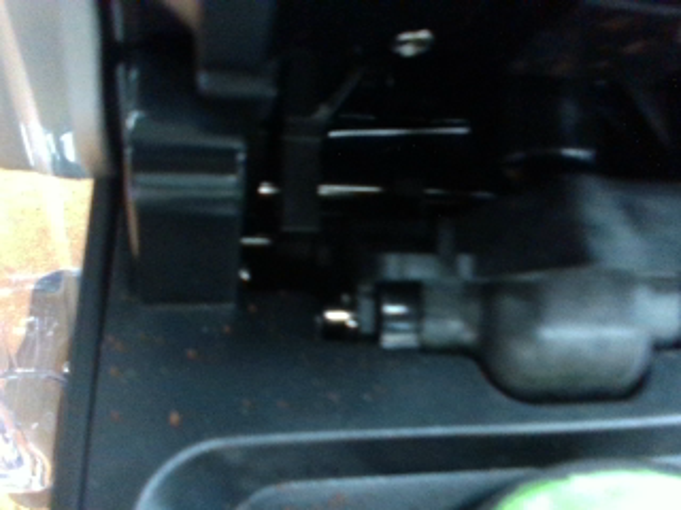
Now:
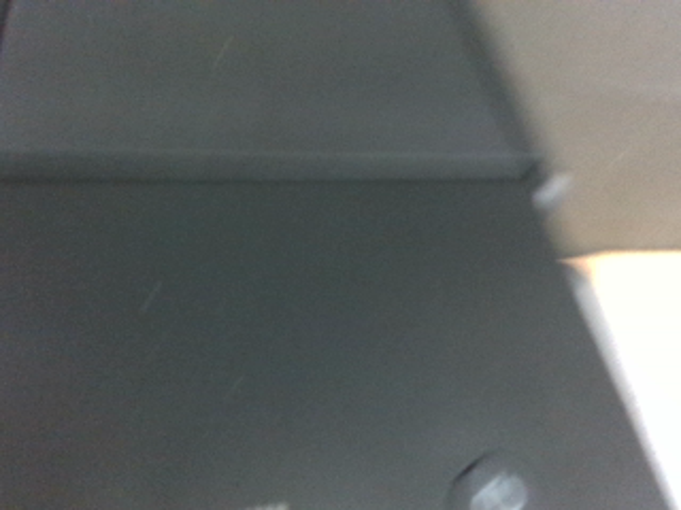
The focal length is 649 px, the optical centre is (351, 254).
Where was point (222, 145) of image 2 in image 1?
out of view
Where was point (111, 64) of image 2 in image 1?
out of view
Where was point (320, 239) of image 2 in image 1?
out of view
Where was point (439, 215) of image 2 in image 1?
out of view
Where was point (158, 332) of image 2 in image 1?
out of view
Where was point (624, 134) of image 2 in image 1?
out of view
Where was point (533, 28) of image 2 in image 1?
out of view
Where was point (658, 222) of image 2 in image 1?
out of view
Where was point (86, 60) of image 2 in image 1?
out of view
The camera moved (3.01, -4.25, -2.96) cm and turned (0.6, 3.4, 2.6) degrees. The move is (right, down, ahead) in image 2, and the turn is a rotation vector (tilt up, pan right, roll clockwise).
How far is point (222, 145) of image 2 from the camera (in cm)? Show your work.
Same point in image 1: out of view, so can't triangulate
Depth by eye ≈ 12.5 cm
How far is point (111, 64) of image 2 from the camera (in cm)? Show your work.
Same point in image 1: out of view, so can't triangulate
Depth by eye ≈ 13.1 cm
